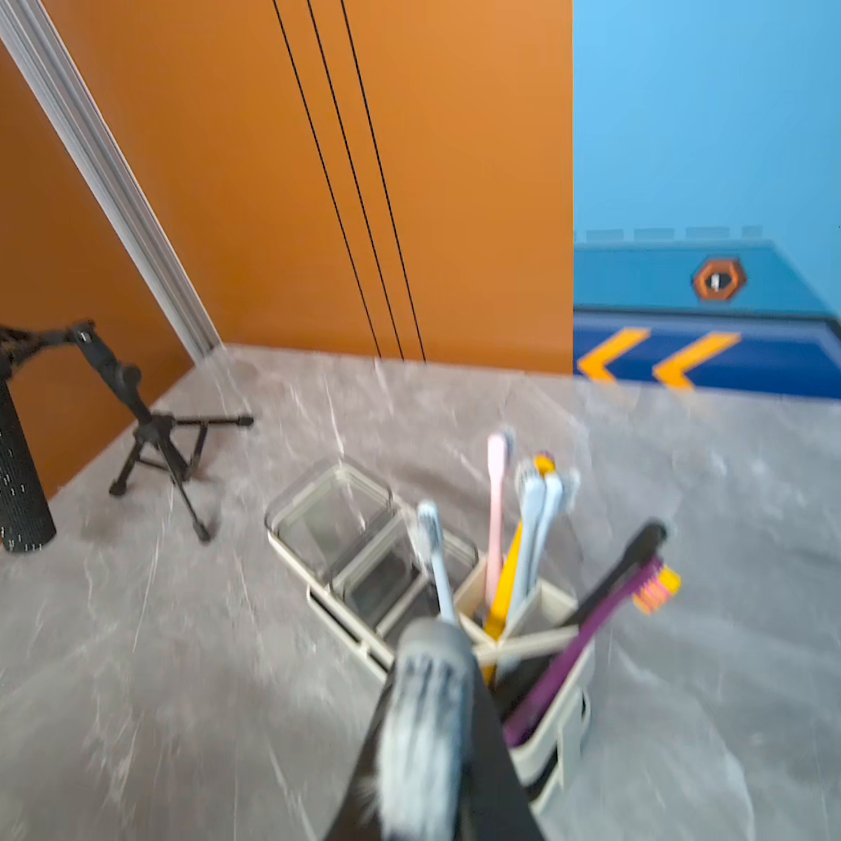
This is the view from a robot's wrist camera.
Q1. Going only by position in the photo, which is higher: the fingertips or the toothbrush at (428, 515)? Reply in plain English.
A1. The toothbrush at (428, 515) is higher in the photo.

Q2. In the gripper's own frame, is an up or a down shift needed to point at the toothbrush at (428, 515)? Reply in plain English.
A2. It's down in the gripper's frame.

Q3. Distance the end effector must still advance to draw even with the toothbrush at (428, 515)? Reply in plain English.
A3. 10.8 cm from the fingertips.

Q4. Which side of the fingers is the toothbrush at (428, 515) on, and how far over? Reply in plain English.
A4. Just about 0.4 cm left.

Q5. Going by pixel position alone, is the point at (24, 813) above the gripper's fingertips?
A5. No.

